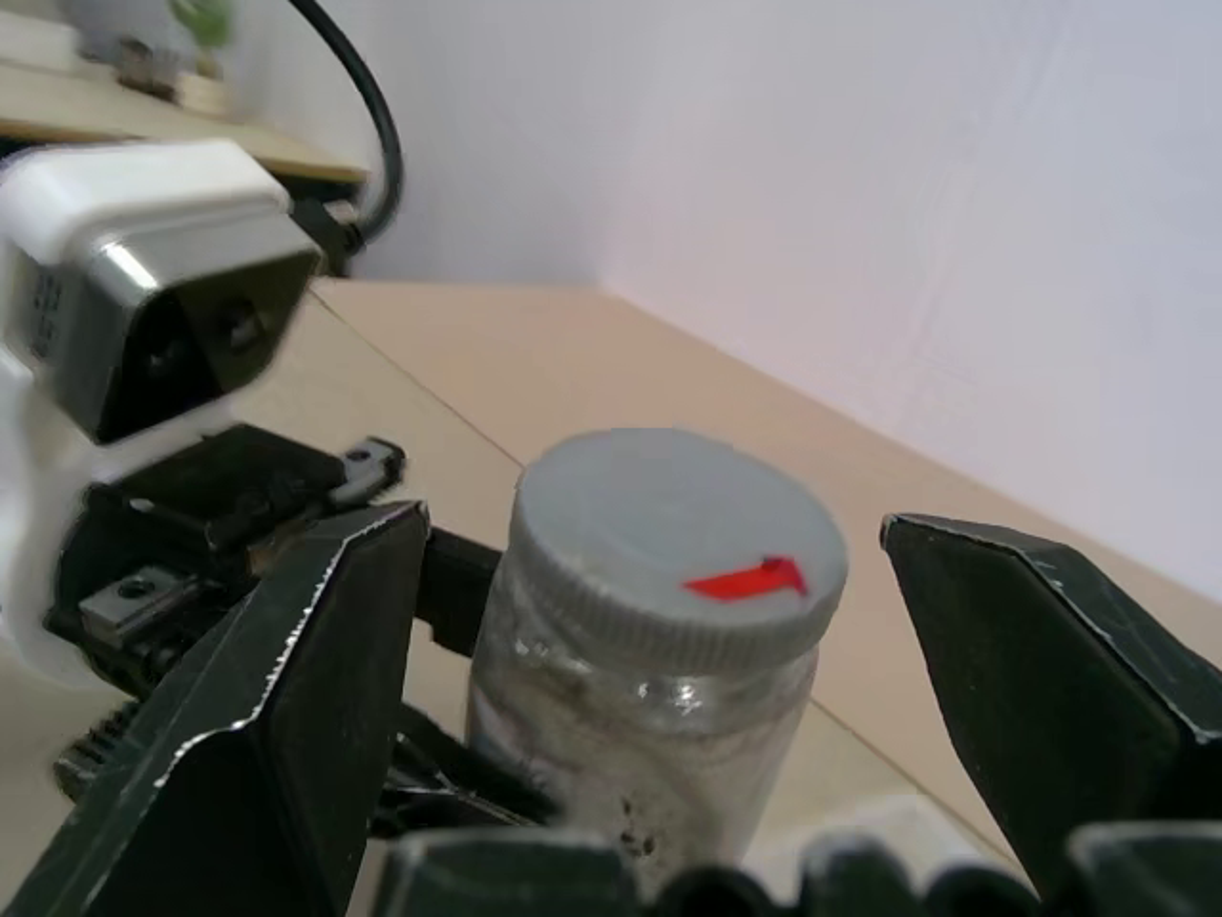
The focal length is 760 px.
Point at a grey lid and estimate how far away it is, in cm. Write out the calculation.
Pixel: (631, 516)
Edge pixels: (512, 520), (843, 586)
Size in the image = √((843 - 512)² + (586 - 520)²) = 338 px
Physical size ≈ 4.5 cm
Distance from the camera = focal length × physical size / size in the image = 760 × 4.5 / 338 = 10.1 cm
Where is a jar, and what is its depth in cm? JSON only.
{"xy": [669, 583], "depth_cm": 9.5}
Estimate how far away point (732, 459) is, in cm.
11.9
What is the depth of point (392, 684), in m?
0.09
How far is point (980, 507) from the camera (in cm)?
60.9
